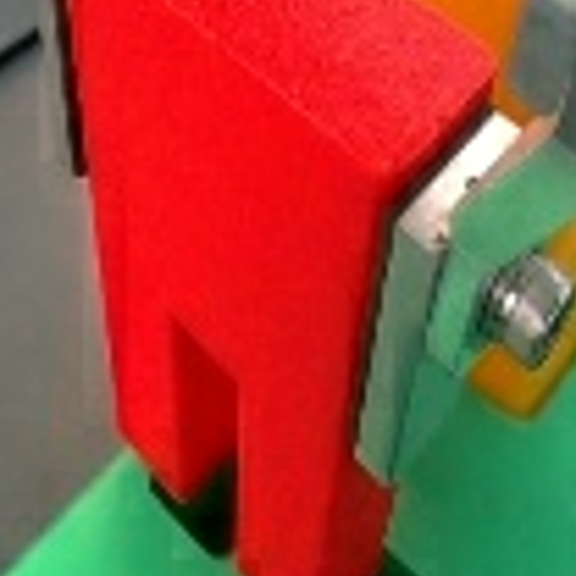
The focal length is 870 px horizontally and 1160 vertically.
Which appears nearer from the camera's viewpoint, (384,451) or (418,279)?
(418,279)

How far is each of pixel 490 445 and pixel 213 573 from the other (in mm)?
69

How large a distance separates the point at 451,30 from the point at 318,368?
0.039m

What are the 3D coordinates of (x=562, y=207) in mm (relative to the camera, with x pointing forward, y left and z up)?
(104, -31, 7)

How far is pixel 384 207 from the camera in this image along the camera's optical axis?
10.7 centimetres

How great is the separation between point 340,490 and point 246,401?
20 millimetres

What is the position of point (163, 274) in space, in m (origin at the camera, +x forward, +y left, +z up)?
(0.151, 0.022, 0.002)

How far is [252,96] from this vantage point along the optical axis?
11.6 centimetres

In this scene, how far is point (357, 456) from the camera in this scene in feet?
0.459

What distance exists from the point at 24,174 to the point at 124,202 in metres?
0.218

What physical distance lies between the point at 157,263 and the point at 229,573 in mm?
64

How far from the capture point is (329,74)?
0.374 feet

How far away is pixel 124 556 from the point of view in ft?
0.627

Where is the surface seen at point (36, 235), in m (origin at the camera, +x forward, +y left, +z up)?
(0.330, 0.097, 0.015)

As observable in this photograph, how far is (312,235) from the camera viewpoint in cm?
11.7

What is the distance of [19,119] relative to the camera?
14.66 inches

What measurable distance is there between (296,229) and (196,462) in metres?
0.080

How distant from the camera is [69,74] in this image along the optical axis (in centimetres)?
14.7

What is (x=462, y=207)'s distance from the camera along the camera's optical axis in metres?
0.106
